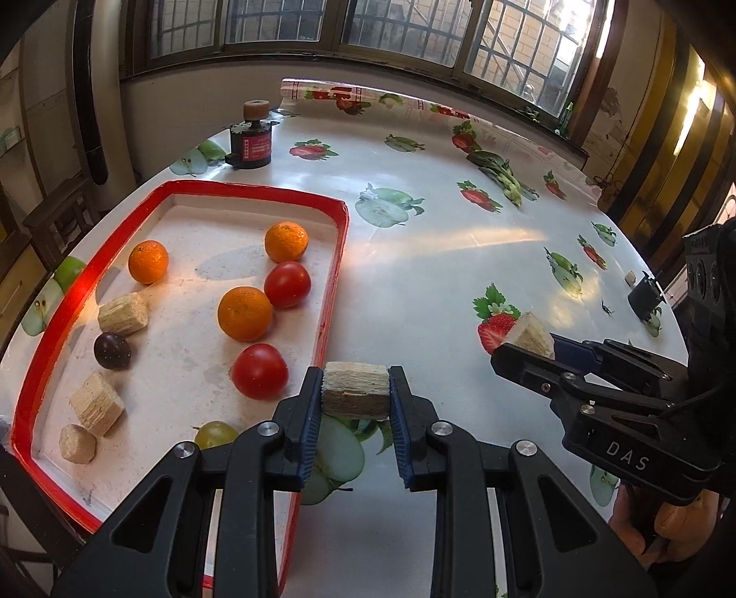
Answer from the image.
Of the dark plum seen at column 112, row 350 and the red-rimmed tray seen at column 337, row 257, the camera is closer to the dark plum.
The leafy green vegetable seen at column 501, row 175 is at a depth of 17.6 in.
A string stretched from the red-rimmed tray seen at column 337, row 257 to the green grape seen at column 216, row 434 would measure 5.9 in.
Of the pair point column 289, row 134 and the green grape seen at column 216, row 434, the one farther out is point column 289, row 134.
